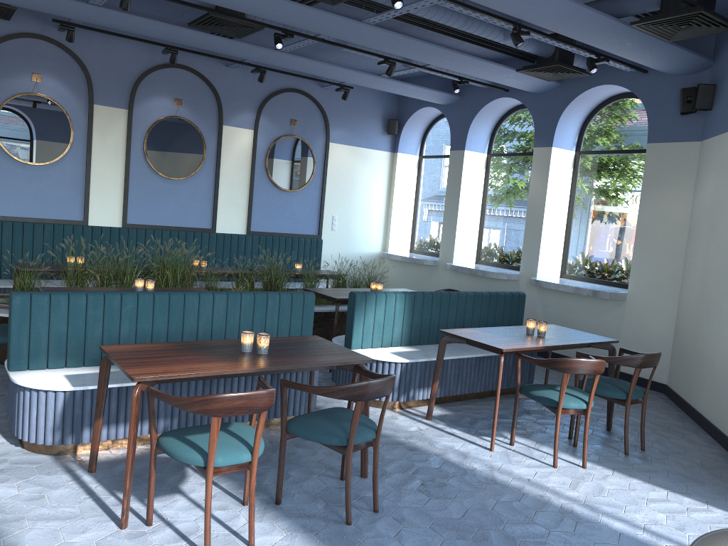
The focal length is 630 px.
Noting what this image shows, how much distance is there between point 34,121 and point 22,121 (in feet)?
0.43

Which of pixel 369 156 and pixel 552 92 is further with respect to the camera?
pixel 369 156

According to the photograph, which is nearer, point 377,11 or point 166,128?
point 377,11

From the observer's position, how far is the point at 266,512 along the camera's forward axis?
338 cm

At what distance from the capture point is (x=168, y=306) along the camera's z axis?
450cm

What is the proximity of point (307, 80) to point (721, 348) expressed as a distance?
6.77 meters

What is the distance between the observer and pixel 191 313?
4.59 meters

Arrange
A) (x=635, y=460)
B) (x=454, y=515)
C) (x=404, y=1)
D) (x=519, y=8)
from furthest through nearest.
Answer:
(x=404, y=1) > (x=519, y=8) > (x=635, y=460) > (x=454, y=515)

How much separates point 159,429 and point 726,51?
6.09 m

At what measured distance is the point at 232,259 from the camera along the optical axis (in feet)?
30.2

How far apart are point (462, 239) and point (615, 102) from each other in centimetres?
286

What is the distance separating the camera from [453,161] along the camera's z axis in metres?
9.51

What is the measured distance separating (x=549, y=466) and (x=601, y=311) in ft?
11.4

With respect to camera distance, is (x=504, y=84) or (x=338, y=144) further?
(x=338, y=144)

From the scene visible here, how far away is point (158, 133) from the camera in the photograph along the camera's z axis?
8.43 m

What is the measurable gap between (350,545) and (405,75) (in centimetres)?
846

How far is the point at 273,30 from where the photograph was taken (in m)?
8.31

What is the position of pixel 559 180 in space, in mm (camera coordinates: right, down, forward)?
(2553, -1200, 8217)

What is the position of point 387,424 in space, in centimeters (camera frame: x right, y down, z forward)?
(18, 120, 497)

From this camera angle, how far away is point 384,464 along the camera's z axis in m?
4.18

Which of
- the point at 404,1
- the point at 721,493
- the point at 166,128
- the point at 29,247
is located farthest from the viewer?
the point at 166,128

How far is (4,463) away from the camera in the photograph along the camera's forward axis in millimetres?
3683

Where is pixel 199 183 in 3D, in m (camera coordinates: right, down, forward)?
(-2.31, -1.26, 8.86)
